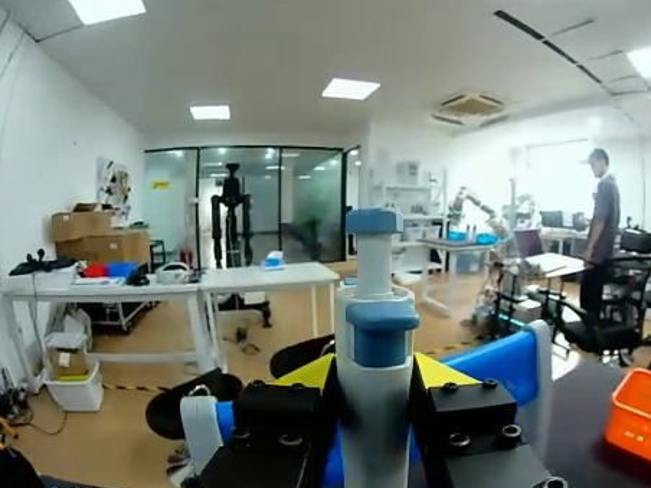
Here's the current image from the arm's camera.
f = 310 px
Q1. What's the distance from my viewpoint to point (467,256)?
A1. It's about 4.68 m away.

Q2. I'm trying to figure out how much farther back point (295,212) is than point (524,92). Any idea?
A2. Close to 2.99 m.

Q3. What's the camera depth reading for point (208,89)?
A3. 3.34 m, roughly.

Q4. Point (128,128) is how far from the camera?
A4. Depth: 4.01 m.

